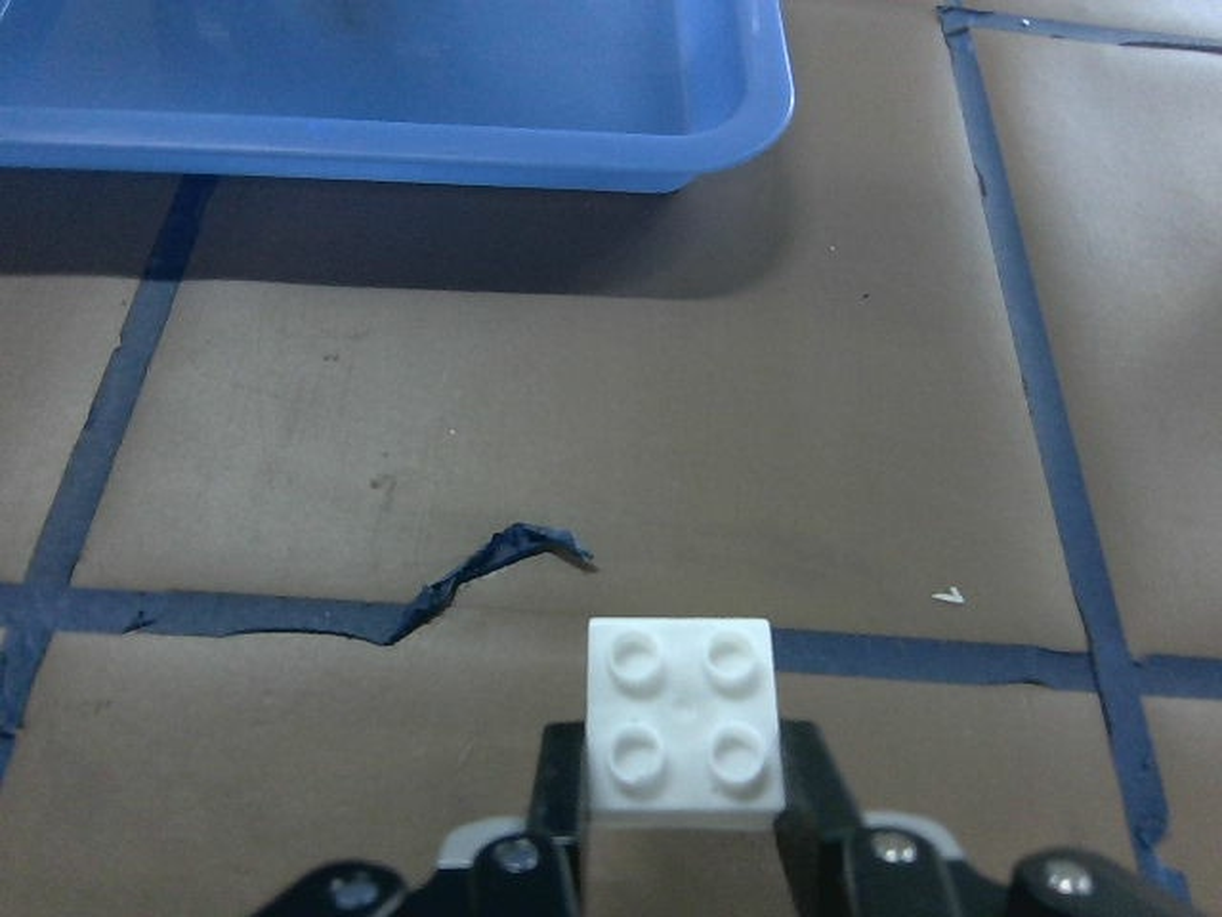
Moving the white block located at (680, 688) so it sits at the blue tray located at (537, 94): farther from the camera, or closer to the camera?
farther
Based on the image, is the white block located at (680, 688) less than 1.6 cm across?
no
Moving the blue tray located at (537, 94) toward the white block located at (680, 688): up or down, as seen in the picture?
down
